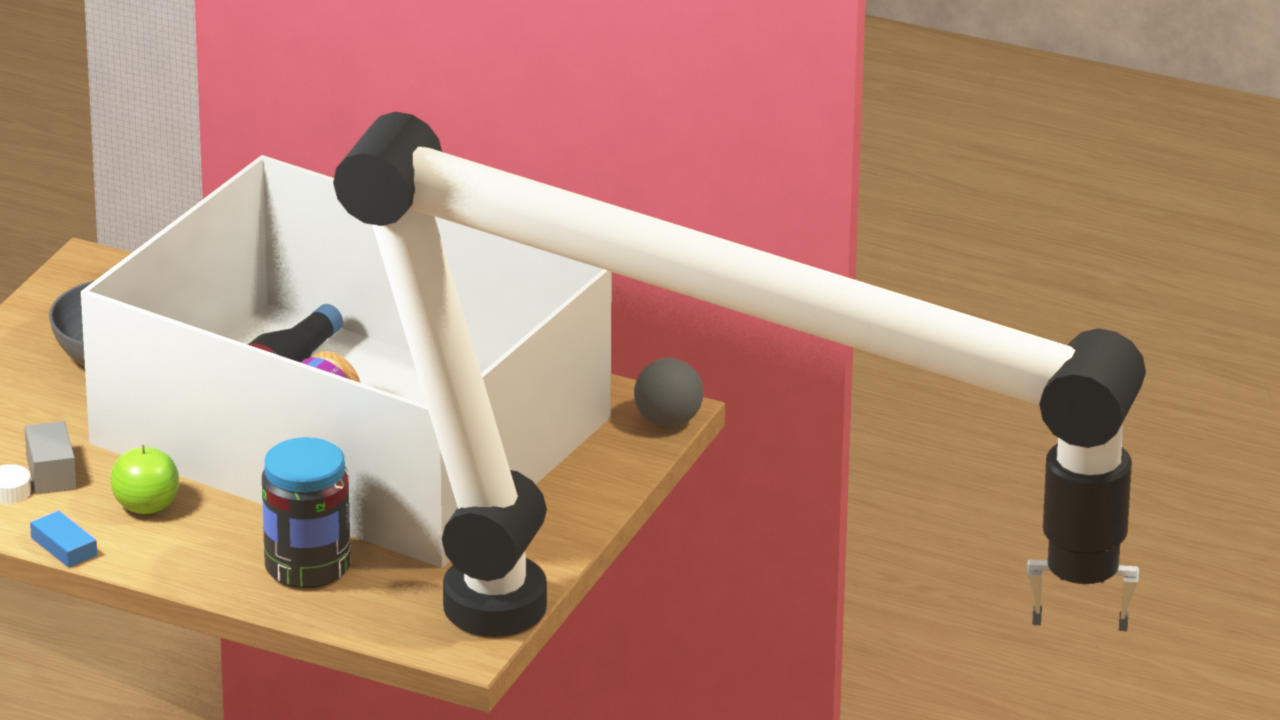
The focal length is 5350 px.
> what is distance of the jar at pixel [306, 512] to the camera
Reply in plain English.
That's 4.86 metres.
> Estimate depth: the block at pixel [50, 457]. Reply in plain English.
5.02 metres, roughly.
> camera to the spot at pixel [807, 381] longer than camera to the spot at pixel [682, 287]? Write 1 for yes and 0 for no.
1
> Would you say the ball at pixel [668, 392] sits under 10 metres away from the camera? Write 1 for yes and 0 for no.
1
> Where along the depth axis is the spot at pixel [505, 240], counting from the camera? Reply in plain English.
It's 5.12 metres away.
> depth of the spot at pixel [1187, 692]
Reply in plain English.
Maybe 6.17 metres.
